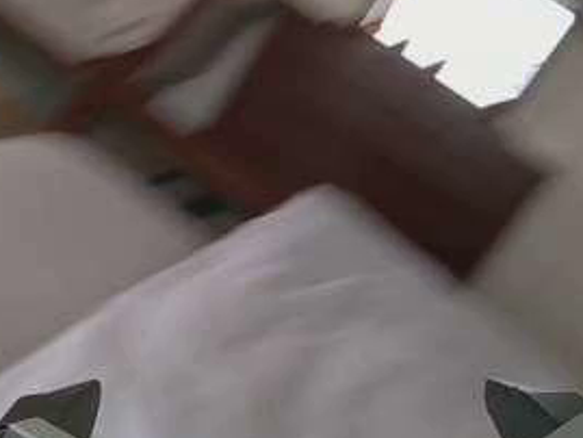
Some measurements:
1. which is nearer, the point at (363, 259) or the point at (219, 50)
point at (363, 259)
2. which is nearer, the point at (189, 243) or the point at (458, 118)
point at (189, 243)
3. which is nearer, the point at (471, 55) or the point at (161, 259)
point at (161, 259)
